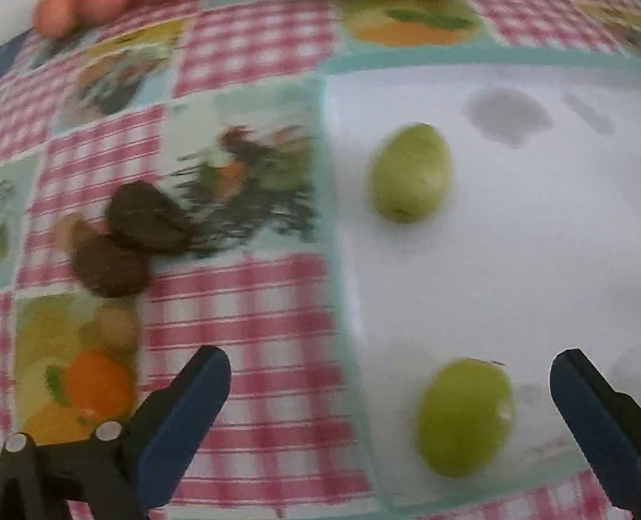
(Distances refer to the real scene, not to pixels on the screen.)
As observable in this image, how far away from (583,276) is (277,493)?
7.45 inches

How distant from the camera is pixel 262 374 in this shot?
178mm

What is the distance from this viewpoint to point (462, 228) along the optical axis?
0.19 meters

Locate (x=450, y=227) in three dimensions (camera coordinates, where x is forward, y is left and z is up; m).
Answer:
(0.188, -0.066, 0.016)

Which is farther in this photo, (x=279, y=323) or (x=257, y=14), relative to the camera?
(x=257, y=14)

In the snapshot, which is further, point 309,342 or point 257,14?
point 257,14

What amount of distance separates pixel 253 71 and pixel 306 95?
0.155ft

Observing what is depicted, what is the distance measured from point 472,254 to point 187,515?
0.20 m

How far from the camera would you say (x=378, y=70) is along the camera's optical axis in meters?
0.21

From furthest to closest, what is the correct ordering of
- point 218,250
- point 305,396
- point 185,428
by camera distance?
point 218,250 > point 305,396 > point 185,428

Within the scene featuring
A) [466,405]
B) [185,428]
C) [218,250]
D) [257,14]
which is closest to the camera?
[185,428]

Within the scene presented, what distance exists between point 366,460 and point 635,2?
0.53m

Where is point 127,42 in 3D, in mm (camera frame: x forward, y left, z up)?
(286, 190, 194)

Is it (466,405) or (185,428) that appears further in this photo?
(466,405)

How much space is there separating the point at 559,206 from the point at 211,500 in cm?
24.1

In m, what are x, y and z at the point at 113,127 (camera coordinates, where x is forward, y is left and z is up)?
(0.246, 0.158, 0.093)

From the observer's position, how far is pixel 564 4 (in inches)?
10.24

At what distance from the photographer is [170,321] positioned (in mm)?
192

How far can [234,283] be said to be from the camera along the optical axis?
195 millimetres

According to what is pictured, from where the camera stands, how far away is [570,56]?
0.624ft

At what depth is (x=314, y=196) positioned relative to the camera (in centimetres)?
20.7

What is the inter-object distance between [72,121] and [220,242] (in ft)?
0.63

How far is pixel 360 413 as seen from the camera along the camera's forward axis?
166 millimetres
